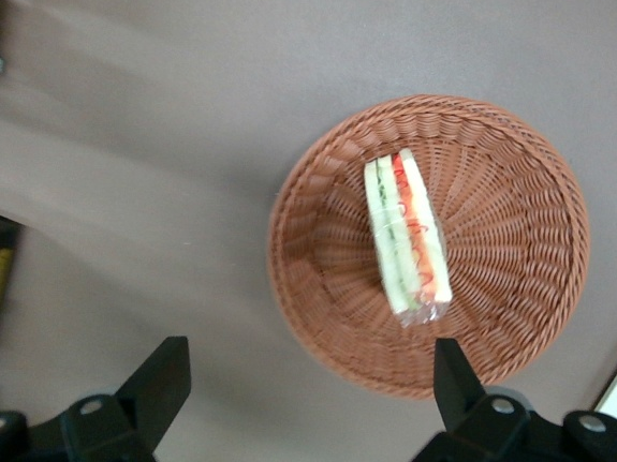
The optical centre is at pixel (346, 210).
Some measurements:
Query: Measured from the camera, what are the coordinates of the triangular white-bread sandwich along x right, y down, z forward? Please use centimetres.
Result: 4.9, 1.9, 33.8
